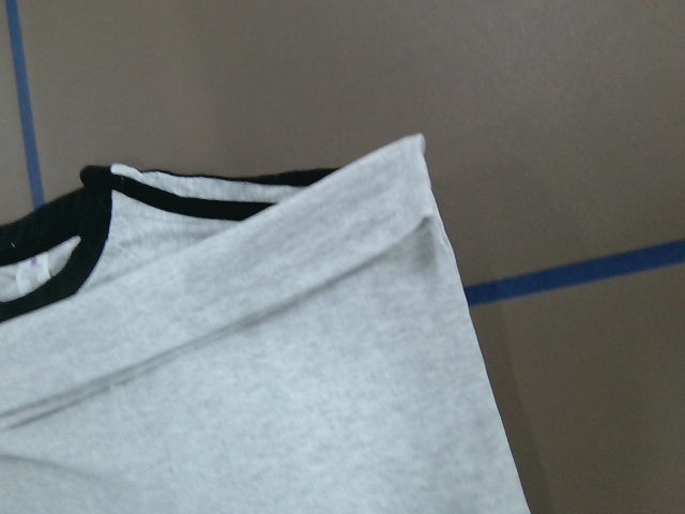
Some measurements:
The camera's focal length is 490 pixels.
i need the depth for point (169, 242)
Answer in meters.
0.289 m, roughly.
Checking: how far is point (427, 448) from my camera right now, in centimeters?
Looks like 23.8 cm.
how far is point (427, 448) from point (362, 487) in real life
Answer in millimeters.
approx 39 mm
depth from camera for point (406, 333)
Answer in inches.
The depth is 9.6 in.
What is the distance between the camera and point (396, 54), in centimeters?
It's roughly 25.8 cm from the lens.
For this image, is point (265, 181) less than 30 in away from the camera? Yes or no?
Yes.
